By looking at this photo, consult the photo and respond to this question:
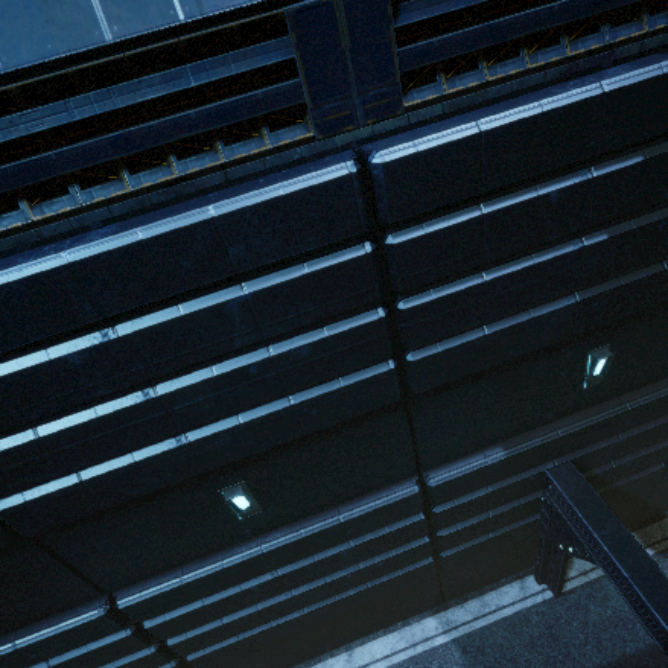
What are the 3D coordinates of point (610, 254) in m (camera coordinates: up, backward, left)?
(1.10, -6.84, -3.95)

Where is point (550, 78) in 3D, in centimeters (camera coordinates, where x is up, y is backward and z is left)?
(288, -573, -248)

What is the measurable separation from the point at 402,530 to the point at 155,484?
495cm

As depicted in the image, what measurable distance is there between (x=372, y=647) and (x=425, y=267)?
1081cm

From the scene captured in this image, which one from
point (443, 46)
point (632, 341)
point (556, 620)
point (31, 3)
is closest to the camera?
point (31, 3)

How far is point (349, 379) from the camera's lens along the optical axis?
6.91 m

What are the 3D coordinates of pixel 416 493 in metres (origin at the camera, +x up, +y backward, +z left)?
(-3.03, -8.83, -1.56)

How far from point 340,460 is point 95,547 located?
4123 mm

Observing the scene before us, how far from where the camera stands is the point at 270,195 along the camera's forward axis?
5.24m

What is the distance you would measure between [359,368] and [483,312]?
1.91 metres

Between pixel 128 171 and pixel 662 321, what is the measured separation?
852 cm

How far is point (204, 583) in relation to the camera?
8.65m

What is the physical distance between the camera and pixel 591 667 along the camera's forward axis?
10519 millimetres

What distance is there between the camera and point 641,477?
35.7 ft

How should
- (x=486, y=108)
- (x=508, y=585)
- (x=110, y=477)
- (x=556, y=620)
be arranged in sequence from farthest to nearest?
(x=508, y=585), (x=556, y=620), (x=110, y=477), (x=486, y=108)

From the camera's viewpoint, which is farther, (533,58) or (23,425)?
(23,425)

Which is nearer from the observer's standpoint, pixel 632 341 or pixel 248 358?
pixel 248 358

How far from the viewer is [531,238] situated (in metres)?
6.33

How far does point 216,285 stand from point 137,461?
2.80 meters

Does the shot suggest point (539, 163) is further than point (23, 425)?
No

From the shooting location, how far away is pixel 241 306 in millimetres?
5812

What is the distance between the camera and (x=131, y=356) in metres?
5.80

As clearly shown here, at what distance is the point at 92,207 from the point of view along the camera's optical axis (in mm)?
5406
